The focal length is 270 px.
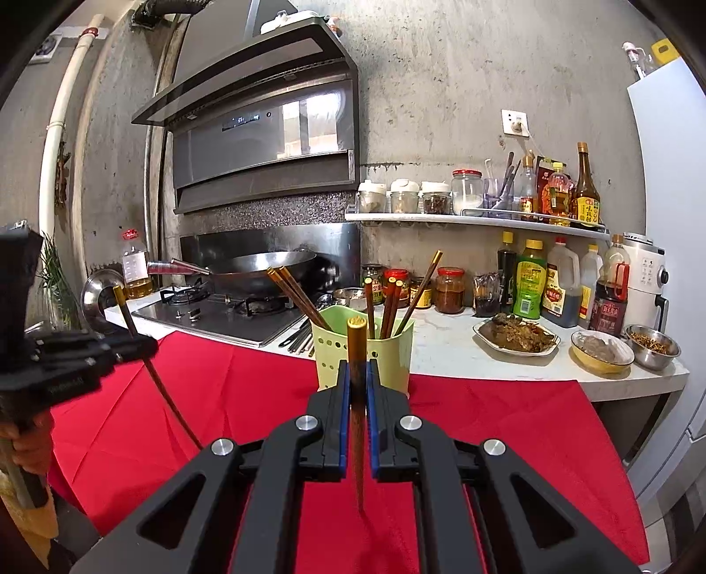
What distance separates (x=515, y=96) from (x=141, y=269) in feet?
5.771

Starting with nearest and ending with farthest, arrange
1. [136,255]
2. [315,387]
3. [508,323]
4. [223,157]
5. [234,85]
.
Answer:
[315,387] < [508,323] < [234,85] < [223,157] < [136,255]

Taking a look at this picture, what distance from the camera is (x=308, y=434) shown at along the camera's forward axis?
70 mm

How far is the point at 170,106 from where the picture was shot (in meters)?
0.673

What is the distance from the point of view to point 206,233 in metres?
1.081

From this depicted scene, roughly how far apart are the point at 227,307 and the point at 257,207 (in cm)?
40.9

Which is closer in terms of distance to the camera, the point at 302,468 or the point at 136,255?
the point at 302,468

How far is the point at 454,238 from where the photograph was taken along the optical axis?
31.37 inches

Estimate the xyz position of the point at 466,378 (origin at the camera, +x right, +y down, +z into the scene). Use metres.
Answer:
(0.206, 0.143, 0.467)

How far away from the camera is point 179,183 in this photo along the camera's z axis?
0.983 m

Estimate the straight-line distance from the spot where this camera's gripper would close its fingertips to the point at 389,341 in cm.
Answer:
21.1

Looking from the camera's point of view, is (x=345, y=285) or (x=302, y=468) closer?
(x=302, y=468)

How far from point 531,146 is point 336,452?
0.951m

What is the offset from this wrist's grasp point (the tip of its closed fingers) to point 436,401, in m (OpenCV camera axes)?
(0.128, 0.123, 0.274)

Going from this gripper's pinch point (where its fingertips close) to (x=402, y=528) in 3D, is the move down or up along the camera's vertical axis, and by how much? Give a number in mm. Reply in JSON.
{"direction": "down", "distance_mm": 193}

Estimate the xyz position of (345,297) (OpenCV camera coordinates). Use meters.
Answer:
(-0.032, -0.012, 0.810)

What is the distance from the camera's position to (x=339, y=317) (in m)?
0.448

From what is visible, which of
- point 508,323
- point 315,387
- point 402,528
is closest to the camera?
point 402,528

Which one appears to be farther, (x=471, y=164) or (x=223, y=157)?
(x=223, y=157)

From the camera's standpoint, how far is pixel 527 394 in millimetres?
384

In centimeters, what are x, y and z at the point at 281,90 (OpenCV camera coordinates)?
(-26.4, -74.3, 71.7)

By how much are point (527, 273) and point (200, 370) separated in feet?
2.921

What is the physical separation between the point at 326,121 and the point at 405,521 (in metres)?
0.978

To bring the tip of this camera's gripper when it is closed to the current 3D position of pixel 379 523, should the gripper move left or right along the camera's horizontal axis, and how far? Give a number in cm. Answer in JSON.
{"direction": "right", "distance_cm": 2.3}

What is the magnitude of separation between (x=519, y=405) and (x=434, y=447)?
0.408 m

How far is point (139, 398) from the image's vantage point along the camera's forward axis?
0.368m

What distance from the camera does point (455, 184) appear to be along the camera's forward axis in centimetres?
67.7
